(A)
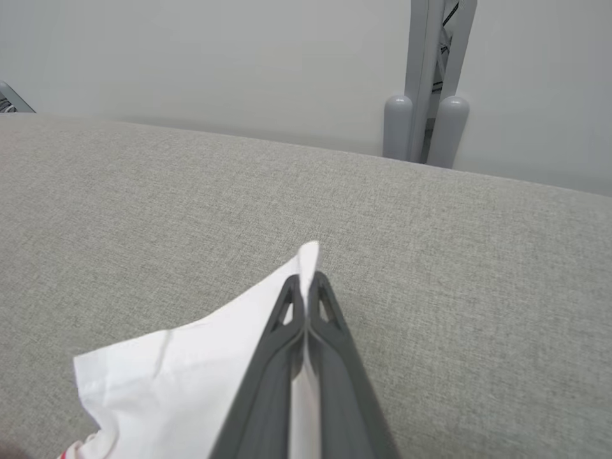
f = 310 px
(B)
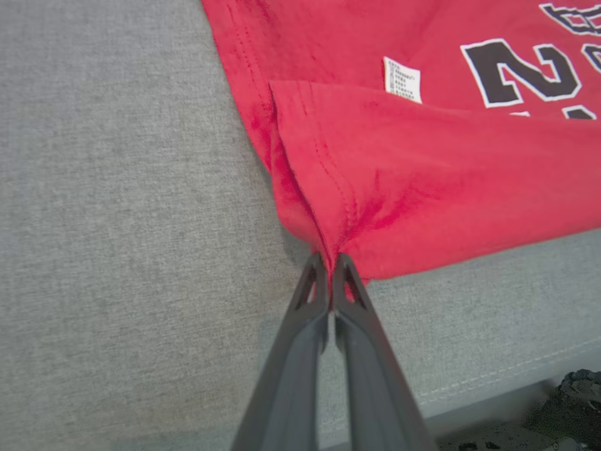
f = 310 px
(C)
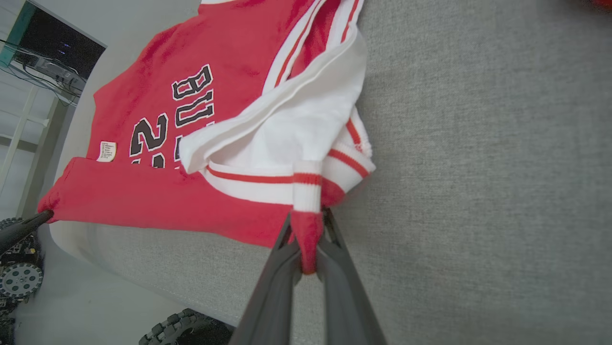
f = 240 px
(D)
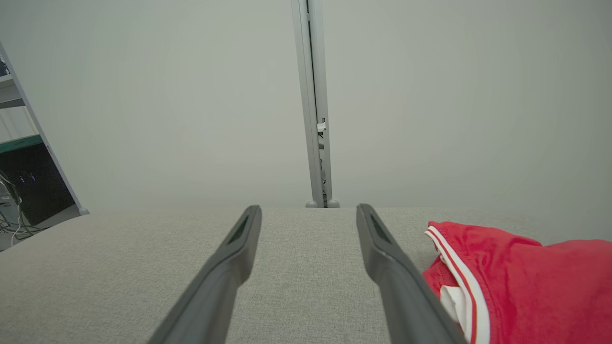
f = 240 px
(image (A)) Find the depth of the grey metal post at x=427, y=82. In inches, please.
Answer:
16.3in.
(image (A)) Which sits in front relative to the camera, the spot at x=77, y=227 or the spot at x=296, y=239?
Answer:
The spot at x=296, y=239.
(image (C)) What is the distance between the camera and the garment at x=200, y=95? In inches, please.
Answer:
8.3in.
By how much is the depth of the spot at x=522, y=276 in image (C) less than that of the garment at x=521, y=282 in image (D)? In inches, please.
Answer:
4.5in.
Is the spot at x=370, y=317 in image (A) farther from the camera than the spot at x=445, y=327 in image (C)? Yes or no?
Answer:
Yes.
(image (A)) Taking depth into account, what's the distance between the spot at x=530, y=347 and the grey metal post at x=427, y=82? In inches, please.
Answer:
14.7in.
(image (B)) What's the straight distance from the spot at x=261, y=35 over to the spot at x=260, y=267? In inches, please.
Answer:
4.6in.
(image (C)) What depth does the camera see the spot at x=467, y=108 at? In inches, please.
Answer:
4.4in.
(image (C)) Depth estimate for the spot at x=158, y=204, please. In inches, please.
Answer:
7.8in.
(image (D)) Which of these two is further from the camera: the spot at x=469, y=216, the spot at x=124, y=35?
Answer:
The spot at x=124, y=35.
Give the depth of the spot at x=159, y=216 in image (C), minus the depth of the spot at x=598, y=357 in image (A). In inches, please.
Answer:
2.4in.
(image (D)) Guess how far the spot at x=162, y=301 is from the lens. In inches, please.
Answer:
10.8in.
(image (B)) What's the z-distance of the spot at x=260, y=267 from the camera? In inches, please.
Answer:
5.5in.
